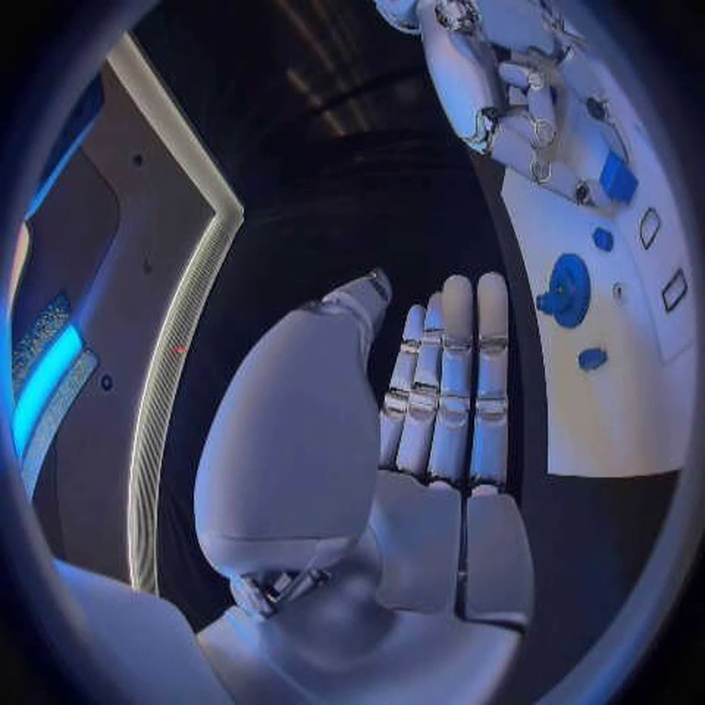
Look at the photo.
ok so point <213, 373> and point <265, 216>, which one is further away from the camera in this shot point <265, 216>
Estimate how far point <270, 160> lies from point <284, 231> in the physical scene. 61.7 cm
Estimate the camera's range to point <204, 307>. 114.5 cm
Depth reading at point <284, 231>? 106.0 cm
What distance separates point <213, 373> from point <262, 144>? 134.0 cm
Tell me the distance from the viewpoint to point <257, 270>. 102.8 cm
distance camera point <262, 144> 106.5 cm
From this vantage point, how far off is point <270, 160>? 114.6 cm
